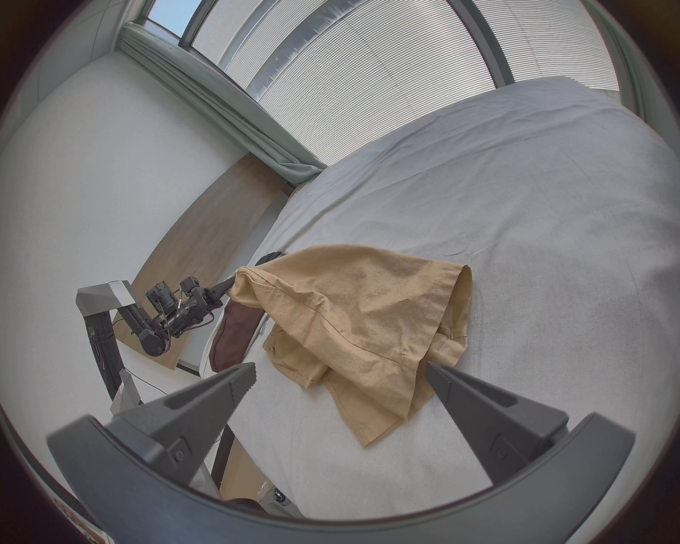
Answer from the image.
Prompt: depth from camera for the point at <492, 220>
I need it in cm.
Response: 23.5 cm

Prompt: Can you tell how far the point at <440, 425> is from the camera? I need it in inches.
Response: 5.8 in

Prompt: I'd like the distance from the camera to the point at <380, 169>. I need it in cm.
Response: 60.7 cm

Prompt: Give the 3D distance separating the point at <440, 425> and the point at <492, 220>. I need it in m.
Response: 0.297 m

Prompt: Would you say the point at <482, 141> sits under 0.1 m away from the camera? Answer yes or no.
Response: no

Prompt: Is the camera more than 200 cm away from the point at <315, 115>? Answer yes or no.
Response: no

